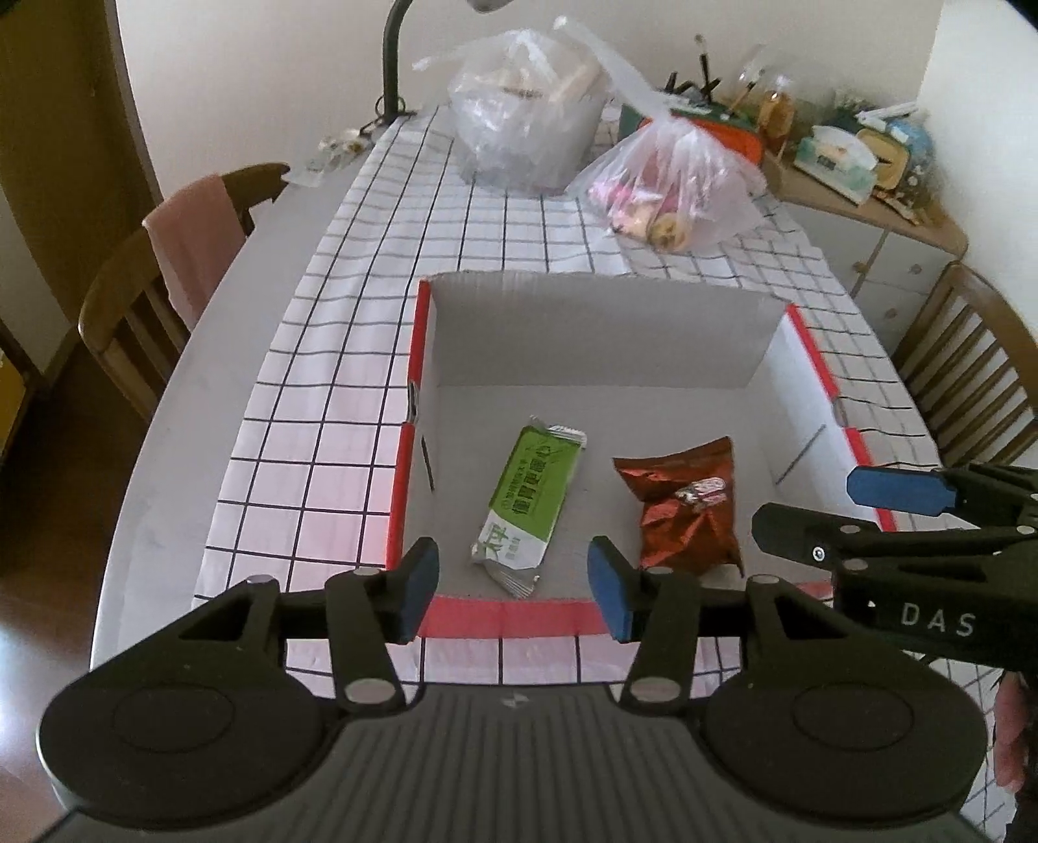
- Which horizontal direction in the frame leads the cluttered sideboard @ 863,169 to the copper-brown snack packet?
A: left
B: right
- A
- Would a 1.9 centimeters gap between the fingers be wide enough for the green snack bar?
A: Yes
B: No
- B
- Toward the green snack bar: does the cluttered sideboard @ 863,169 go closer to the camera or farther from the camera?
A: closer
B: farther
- A
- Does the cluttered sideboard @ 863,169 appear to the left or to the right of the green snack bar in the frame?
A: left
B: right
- B
